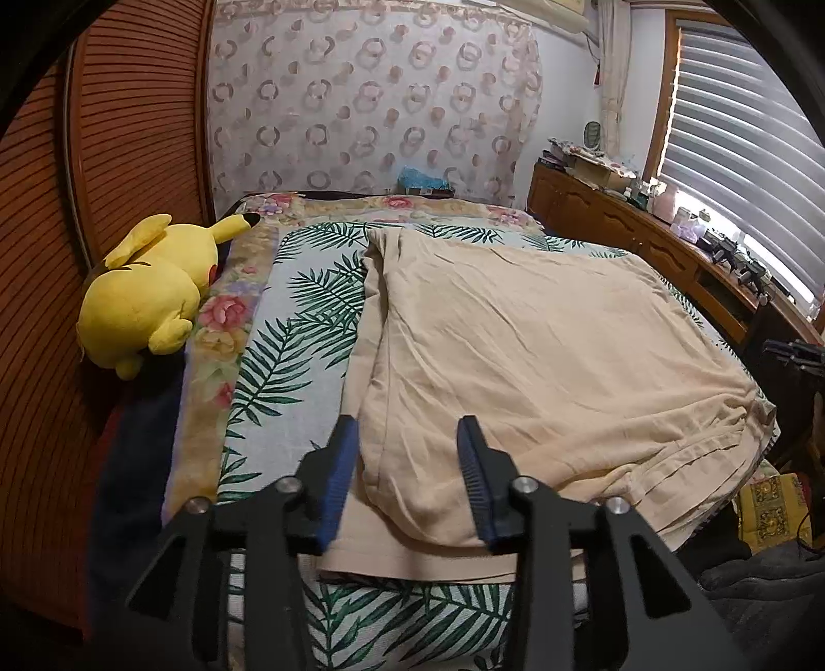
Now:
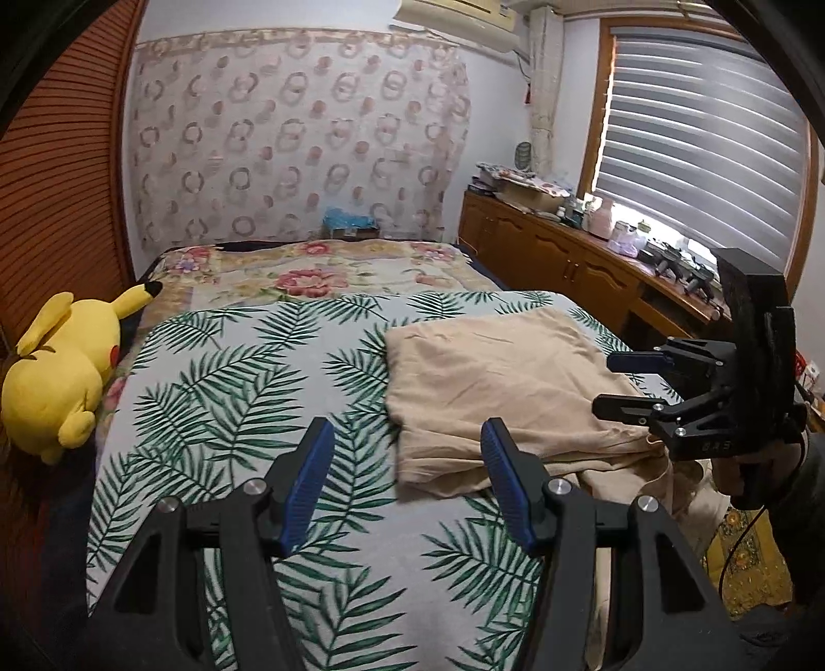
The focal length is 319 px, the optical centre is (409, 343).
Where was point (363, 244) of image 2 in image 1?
[443, 202]
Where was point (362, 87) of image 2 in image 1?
[438, 56]
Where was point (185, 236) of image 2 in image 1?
[259, 186]
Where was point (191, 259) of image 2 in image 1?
[273, 203]
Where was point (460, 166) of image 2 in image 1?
[531, 140]
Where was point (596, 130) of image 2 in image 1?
[663, 118]
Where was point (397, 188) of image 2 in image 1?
[471, 154]
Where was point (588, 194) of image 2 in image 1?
[653, 178]
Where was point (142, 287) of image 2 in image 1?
[240, 216]
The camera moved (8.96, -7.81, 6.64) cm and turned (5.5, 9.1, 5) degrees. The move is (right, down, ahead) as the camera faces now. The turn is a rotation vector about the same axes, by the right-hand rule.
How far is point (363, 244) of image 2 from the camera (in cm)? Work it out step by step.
In image 1: (443, 202)
Lens distortion: too large to triangulate
Estimated depth ≈ 140.7 cm
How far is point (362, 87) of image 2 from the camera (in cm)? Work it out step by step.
In image 1: (438, 56)
Lens distortion: too large to triangulate
Estimated depth ≈ 148.6 cm
